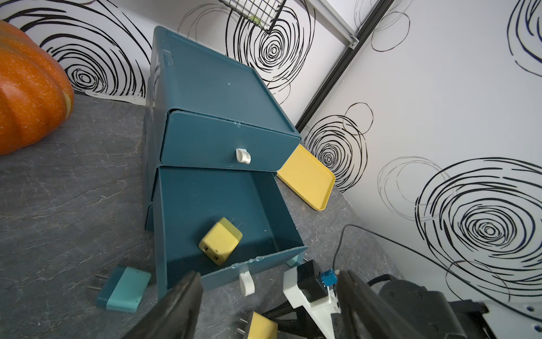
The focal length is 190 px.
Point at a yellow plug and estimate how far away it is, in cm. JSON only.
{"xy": [219, 243], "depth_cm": 25.1}
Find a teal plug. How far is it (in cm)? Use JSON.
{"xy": [123, 288], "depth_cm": 23.1}
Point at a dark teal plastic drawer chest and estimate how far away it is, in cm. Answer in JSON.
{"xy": [213, 112], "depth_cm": 21.3}
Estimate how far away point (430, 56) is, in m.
0.579
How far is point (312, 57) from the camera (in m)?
0.713
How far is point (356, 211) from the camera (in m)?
0.754
